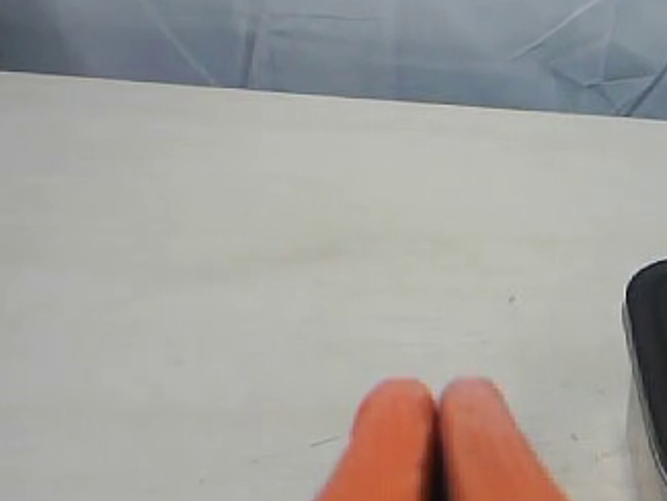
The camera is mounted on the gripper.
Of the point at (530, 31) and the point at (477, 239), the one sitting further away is the point at (530, 31).
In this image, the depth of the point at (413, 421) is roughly ten centimetres.
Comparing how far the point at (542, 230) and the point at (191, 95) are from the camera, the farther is the point at (191, 95).
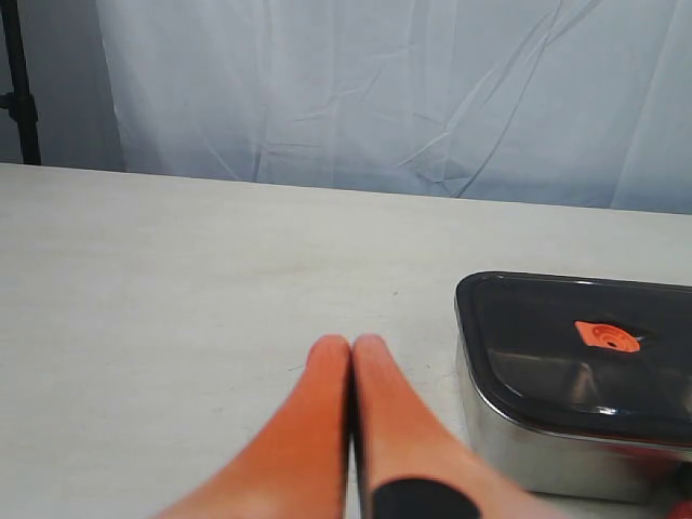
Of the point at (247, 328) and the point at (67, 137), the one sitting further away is the point at (67, 137).
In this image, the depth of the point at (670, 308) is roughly thirty-eight centimetres.
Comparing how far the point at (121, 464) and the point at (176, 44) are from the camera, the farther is the point at (176, 44).
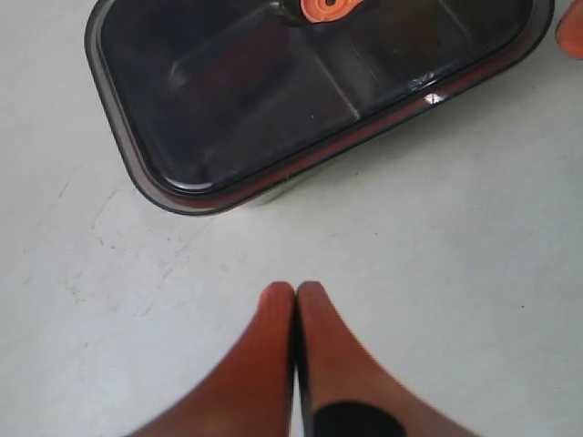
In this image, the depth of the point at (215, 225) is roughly twenty-nine centimetres.
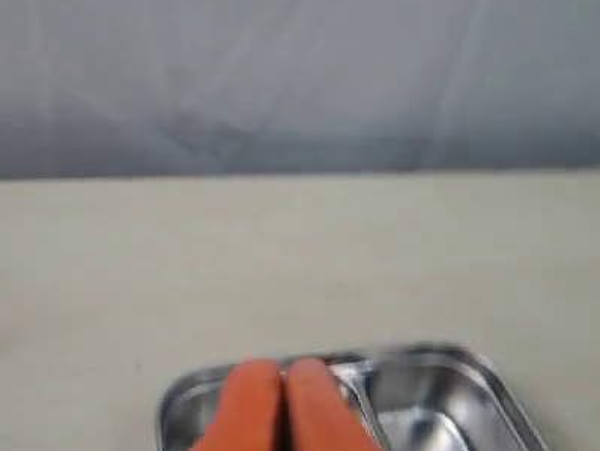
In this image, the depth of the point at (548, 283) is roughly sixty-five centimetres.
